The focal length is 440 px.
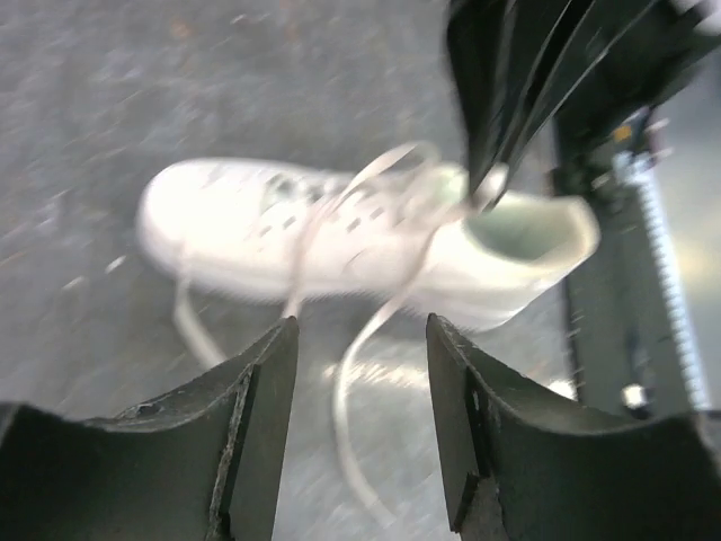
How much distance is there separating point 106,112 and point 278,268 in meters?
0.203

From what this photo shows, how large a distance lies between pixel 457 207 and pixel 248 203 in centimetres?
12.4

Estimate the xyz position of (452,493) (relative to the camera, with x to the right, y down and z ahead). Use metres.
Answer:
(0.021, 0.054, 0.108)

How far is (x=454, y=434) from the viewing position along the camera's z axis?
0.346 ft

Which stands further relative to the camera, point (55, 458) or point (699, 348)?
point (699, 348)

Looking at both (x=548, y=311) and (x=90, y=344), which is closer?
(x=90, y=344)

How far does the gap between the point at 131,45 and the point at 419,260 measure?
1.044 feet

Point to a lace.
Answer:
(344, 393)

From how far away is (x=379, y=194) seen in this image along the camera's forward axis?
0.836 ft

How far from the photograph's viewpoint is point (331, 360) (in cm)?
31.0

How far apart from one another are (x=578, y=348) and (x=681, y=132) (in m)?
0.339

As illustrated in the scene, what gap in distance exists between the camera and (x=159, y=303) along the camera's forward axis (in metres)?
0.295

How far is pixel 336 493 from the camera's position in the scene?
277 mm

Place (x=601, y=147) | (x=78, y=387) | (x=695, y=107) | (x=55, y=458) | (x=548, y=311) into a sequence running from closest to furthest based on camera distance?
(x=55, y=458) → (x=78, y=387) → (x=548, y=311) → (x=601, y=147) → (x=695, y=107)

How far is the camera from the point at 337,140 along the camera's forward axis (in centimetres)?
38.7

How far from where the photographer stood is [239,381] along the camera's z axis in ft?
0.298

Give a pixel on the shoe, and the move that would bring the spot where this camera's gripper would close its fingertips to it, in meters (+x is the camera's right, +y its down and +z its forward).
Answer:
(361, 241), offset (-0.002, -0.036, 0.111)

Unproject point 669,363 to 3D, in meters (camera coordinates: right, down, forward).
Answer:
(0.262, 0.079, 0.378)

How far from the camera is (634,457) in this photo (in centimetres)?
4.1
